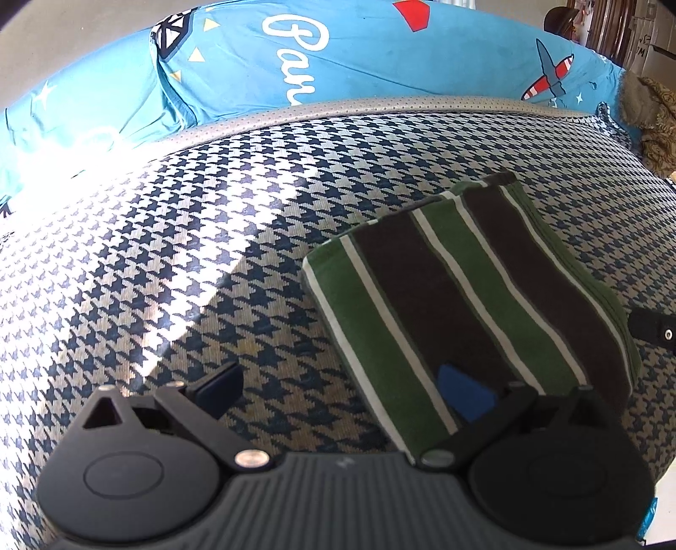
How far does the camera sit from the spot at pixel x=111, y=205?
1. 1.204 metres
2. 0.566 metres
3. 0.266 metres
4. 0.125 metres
3
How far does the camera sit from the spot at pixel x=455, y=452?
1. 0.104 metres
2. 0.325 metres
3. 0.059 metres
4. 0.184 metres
3
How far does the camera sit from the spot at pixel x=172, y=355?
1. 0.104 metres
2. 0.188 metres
2
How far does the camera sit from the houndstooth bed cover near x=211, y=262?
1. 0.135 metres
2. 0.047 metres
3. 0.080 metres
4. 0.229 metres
4
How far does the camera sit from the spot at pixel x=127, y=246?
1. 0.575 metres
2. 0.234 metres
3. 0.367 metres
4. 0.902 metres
2
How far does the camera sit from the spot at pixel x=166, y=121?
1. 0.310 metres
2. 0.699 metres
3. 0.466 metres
1
